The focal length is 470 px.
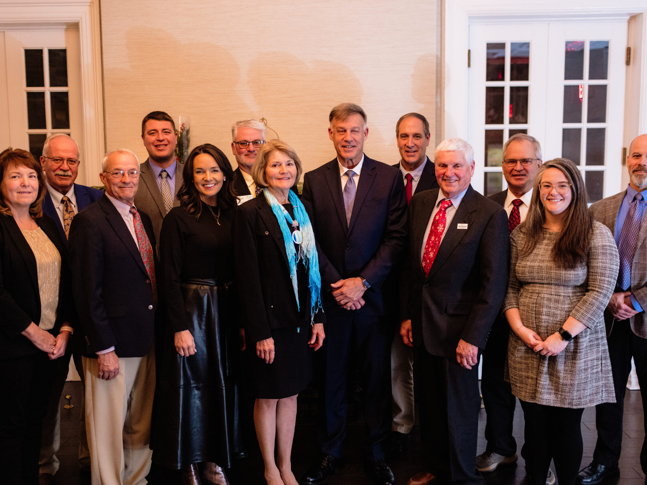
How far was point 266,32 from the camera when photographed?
13.1 ft

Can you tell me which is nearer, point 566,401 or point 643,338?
point 566,401

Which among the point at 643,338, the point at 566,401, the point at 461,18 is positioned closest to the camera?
the point at 566,401

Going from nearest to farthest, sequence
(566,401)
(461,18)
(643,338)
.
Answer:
(566,401) → (643,338) → (461,18)

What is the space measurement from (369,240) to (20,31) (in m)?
3.79

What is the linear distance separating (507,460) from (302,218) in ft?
6.28

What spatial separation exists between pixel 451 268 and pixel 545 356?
601 mm

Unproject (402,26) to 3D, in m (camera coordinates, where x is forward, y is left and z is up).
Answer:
(3.98, -0.67, 1.84)

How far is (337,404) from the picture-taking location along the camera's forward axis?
2.69 metres

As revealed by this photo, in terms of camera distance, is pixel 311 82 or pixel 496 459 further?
pixel 311 82

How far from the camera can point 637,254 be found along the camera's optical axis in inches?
102

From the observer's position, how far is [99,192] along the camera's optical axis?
119 inches

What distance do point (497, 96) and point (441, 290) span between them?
251 centimetres

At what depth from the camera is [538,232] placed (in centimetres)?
233

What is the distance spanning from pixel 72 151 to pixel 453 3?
3.18 metres

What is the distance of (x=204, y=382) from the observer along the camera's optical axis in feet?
7.88

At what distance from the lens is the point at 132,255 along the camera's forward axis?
2.32m

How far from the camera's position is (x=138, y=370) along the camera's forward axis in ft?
8.05

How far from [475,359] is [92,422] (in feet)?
6.34

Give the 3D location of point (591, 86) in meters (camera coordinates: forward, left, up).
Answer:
(4.10, -2.34, 1.37)

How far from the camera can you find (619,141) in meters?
4.11

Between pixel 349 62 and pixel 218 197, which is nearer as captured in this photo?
pixel 218 197

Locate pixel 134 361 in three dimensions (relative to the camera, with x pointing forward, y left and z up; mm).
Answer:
(2412, 972, -613)
